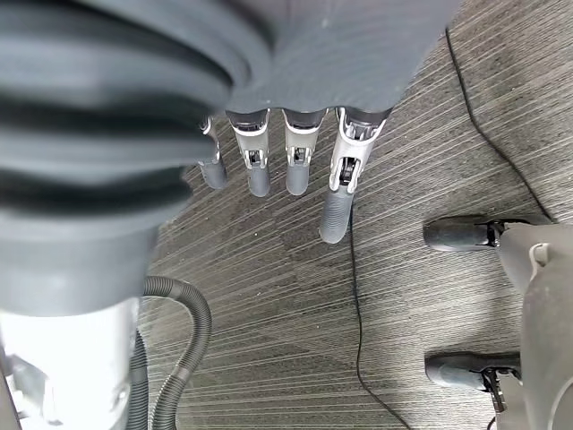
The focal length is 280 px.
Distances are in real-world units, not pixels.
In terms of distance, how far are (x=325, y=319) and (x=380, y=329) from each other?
0.408 ft

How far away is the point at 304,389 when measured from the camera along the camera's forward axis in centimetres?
73.2

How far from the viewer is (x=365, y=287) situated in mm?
624

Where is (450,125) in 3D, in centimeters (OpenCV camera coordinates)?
(31.9, -19.1, 50.6)

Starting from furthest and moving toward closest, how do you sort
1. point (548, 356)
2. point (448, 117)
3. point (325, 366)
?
point (325, 366) → point (448, 117) → point (548, 356)

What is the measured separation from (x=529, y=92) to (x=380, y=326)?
498 mm

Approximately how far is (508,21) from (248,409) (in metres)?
1.055

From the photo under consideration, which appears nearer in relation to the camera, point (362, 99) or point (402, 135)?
point (362, 99)

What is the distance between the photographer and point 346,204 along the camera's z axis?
14.3cm

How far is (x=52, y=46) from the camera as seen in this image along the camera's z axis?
0.121ft

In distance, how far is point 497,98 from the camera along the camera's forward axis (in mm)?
470

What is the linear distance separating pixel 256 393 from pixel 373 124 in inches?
34.39

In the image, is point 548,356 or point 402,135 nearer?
point 548,356

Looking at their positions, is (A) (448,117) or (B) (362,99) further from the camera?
(A) (448,117)

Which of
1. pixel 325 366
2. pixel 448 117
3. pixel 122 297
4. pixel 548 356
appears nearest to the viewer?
pixel 122 297

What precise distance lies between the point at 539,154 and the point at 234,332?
781 mm

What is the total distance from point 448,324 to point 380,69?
627mm

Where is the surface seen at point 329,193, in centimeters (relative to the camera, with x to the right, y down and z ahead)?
(2.9, -2.0, 14.3)

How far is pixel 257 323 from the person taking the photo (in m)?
0.777

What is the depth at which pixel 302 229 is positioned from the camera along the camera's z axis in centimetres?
67.4

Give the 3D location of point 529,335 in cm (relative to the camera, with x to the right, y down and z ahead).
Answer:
(16.7, 6.7, 18.3)

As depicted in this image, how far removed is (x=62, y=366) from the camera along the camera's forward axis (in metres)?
0.064

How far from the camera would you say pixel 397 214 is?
572 millimetres
